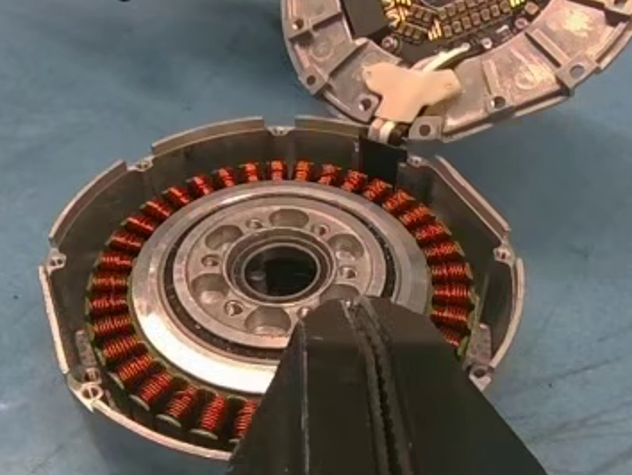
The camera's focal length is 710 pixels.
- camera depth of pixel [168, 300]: 14.0 cm
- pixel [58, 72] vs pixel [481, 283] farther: Pixel [58, 72]
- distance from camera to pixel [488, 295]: 14.9 cm
